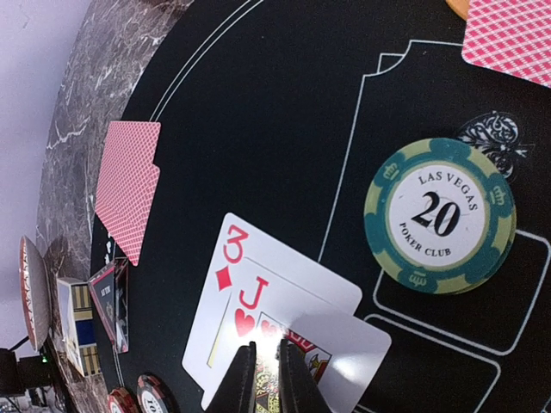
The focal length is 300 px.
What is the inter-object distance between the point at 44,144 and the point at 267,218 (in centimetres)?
58.6

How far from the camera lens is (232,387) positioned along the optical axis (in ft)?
0.217

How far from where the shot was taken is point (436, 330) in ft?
0.223

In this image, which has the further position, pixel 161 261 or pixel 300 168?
pixel 161 261

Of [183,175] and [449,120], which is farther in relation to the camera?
[183,175]

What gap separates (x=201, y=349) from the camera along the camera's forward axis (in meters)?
0.126

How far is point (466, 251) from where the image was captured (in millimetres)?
60

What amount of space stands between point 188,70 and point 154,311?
0.136 metres

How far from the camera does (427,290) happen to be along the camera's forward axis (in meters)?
0.066

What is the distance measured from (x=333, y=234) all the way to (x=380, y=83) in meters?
0.050

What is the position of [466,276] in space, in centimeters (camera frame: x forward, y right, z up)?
(6.0, 4.9, -1.7)

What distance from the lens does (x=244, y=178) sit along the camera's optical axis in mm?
115

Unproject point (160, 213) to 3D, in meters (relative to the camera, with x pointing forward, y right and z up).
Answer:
(0.151, -0.057, -0.004)

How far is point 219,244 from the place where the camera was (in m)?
0.121

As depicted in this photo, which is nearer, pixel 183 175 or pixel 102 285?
pixel 183 175

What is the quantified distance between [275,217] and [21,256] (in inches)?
22.97

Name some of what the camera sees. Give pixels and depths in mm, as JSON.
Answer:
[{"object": "face-up jack", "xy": [345, 343], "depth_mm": 85}, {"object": "mat", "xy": [257, 112], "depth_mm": 112}]

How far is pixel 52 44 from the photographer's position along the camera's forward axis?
15.96 inches
